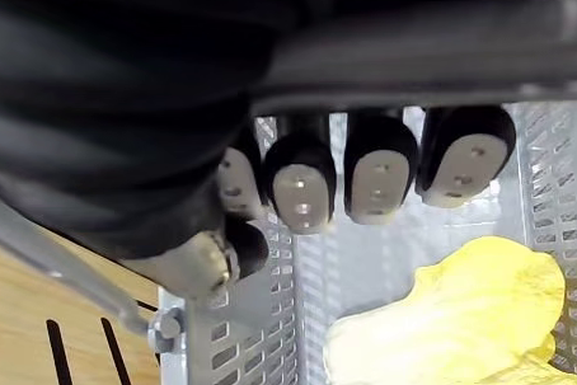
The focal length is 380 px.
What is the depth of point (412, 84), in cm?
5.8
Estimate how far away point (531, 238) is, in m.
0.294
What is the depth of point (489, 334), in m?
0.276
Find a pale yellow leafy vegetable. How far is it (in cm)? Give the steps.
Position in the image: (469, 332)
Endpoints: (334, 326), (560, 313)
Apparent size = √((560 - 334)² + (326 - 313)²) = 226 px
Physical size ≈ 16.2 cm
Distance from the camera = focal length × physical size / apparent size = 380 × 16.2 / 226 = 27.2 cm
